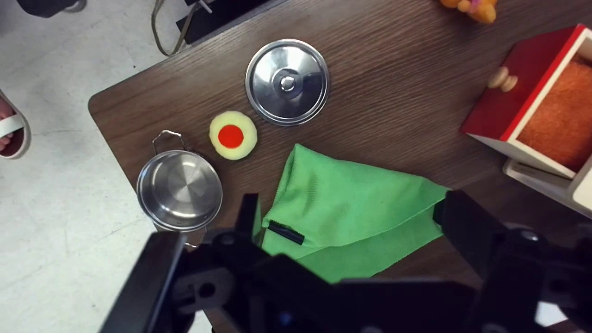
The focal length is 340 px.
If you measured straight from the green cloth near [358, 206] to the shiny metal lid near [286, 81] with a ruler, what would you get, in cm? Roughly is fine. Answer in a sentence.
In the real scene, the green cloth near [358, 206] and the shiny metal lid near [286, 81] are separated by 17 centimetres, point to point.
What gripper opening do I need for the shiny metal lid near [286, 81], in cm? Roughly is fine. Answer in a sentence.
A grasp on the shiny metal lid near [286, 81] requires a jaw opening of about 10 centimetres.
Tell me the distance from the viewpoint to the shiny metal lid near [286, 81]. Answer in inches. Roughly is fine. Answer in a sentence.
The distance between the lens and the shiny metal lid near [286, 81] is 15 inches.
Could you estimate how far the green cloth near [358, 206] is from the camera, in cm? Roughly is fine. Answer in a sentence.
Looking through the camera, the green cloth near [358, 206] is about 39 centimetres away.
